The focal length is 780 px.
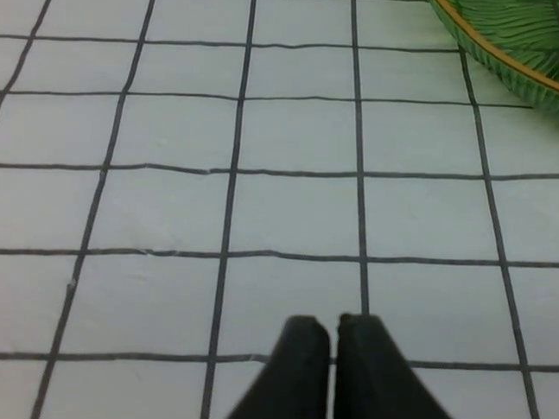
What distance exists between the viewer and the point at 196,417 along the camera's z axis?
22.5 cm

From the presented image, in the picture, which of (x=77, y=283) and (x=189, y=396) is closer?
(x=189, y=396)

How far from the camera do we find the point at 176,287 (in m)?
0.255

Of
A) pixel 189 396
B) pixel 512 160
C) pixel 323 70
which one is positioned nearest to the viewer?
pixel 189 396

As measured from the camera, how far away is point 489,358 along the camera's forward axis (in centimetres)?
23.6

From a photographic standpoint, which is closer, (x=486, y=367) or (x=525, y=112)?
(x=486, y=367)

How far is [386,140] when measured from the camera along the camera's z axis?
0.299 m

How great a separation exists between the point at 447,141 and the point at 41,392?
169 mm

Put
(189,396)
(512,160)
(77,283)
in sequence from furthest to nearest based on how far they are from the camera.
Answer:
(512,160)
(77,283)
(189,396)

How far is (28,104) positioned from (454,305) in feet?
0.597

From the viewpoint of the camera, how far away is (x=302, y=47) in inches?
13.27

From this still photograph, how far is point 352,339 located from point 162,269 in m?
0.161

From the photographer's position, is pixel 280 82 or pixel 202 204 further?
pixel 280 82

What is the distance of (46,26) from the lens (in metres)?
0.345

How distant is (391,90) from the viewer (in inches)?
12.52

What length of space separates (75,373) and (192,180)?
82 millimetres

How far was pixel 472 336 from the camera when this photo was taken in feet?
0.792

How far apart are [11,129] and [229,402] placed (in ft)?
0.473

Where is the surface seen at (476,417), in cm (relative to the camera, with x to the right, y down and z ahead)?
(5.6, 6.0, 22.4)

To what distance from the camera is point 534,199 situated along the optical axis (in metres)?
0.278

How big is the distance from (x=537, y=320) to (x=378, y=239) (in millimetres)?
58

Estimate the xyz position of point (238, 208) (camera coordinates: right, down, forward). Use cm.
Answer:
(-1.5, 0.0, 27.7)

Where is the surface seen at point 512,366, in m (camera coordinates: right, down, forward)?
(0.070, 0.047, 0.235)
